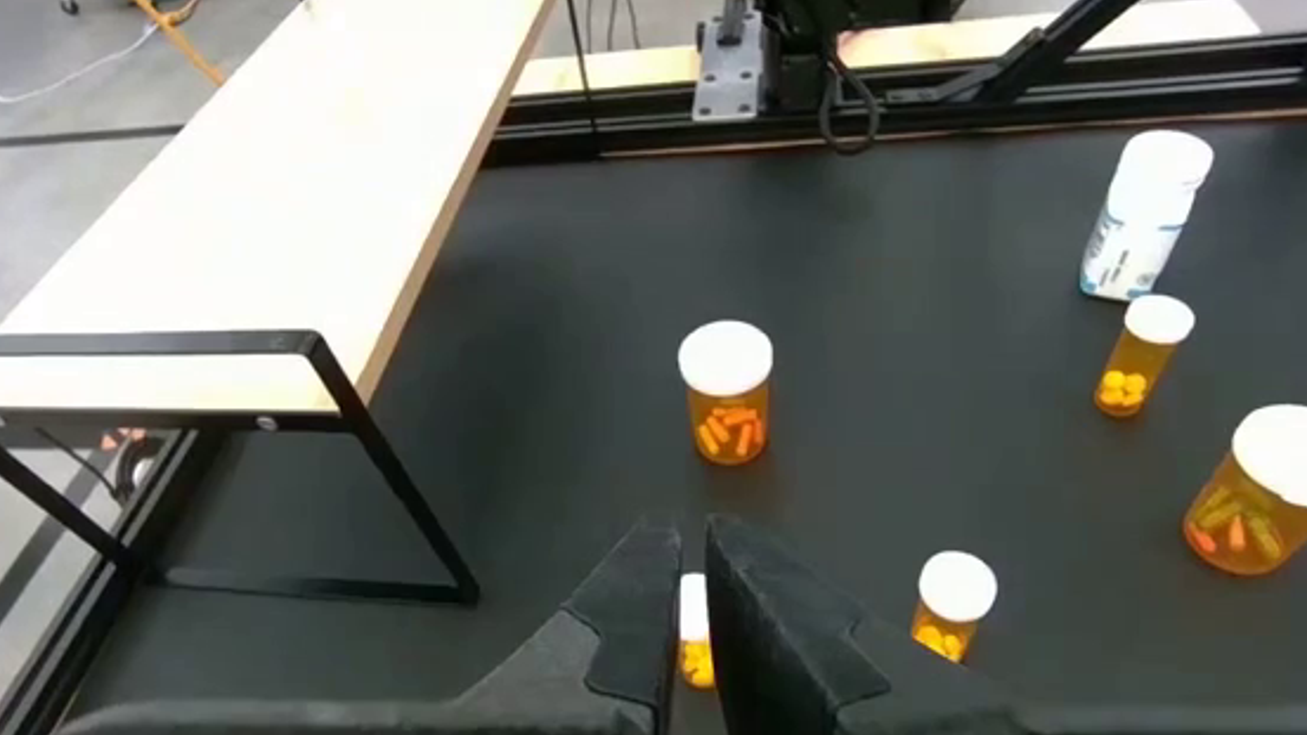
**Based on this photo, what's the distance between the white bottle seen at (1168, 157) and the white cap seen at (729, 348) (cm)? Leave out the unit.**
25.2

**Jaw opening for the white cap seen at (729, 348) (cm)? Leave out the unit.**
4.4

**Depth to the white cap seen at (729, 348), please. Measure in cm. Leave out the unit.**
37.7

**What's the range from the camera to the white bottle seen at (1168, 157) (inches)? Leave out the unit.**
15.4

